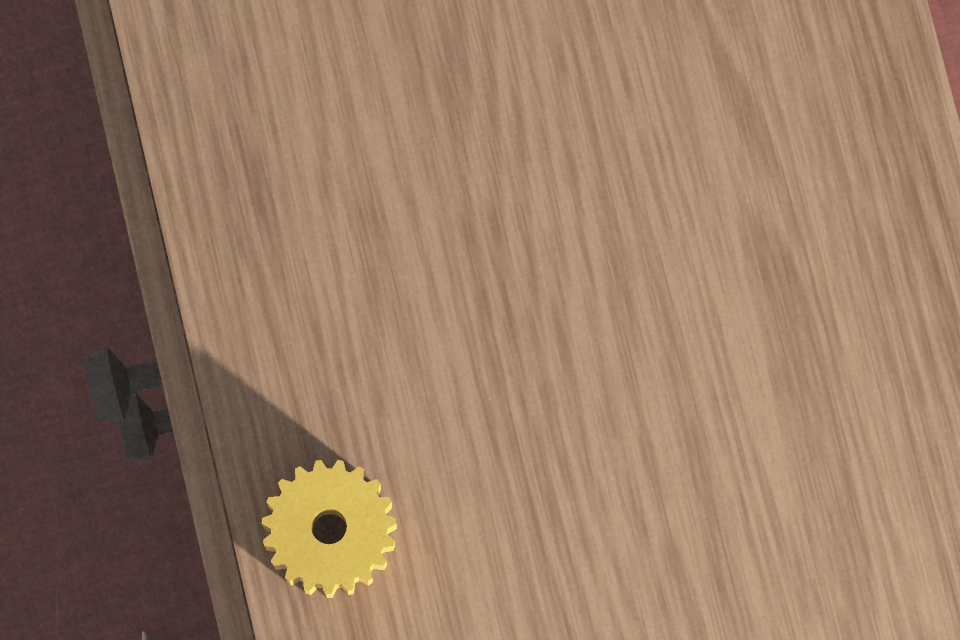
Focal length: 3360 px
(1) Camera distance of the gear near (317, 503), in inches?
Solution: 44.8 in.
(2) Compared with the spot at (128, 445), is the spot at (449, 549) farther from the camera? (Y/N)
Solution: N.
(3) The spot at (710, 512) and the spot at (166, 411): which of them is farther from the lens?
Solution: The spot at (166, 411).
(4) For the spot at (952, 77) and the spot at (439, 543), whose distance to the camera is larger?
Solution: The spot at (952, 77).
(5) What distance is the spot at (421, 17) from the camera at, in inches?
Solution: 46.6 in.
(6) Give an estimate of the distance between the spot at (952, 77) and the gear near (317, 503). In inches, please.
Solution: 18.0 in.
